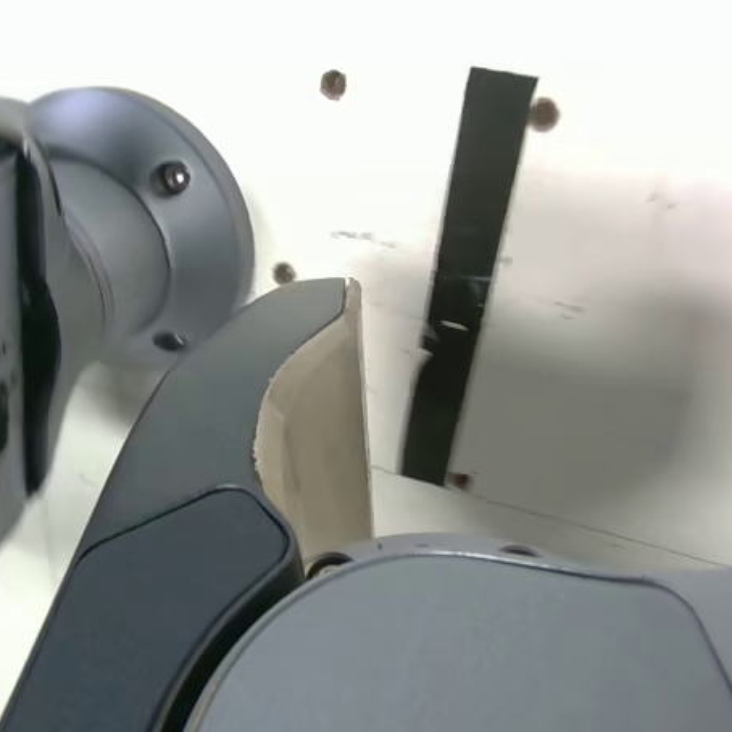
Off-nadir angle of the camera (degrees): 30 deg
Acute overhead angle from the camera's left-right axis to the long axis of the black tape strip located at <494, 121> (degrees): 83 deg
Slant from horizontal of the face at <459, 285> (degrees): 0 deg
